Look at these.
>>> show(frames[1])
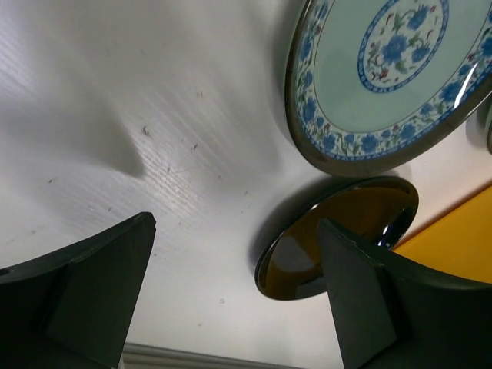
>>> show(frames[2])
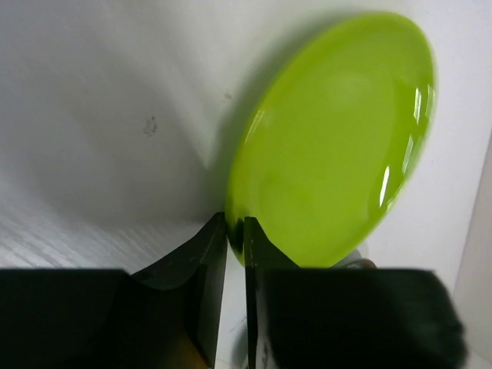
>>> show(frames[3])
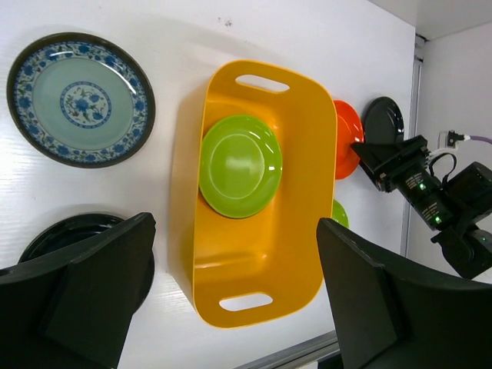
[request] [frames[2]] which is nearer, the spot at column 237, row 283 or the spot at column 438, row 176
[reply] the spot at column 237, row 283
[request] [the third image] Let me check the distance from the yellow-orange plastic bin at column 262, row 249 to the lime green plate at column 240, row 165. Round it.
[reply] 16 cm
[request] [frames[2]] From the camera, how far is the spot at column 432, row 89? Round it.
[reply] 20 cm
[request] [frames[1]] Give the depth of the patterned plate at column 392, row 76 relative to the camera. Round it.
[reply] 17 cm
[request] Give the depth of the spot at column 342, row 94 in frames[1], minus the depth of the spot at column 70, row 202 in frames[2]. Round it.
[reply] 6 cm
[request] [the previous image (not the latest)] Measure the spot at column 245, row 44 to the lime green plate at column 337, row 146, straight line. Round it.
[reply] 8 cm
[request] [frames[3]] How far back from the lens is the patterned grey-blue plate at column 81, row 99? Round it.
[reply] 35 cm
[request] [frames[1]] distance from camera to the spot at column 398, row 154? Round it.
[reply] 20 cm
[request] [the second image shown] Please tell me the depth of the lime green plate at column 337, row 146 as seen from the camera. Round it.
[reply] 17 cm
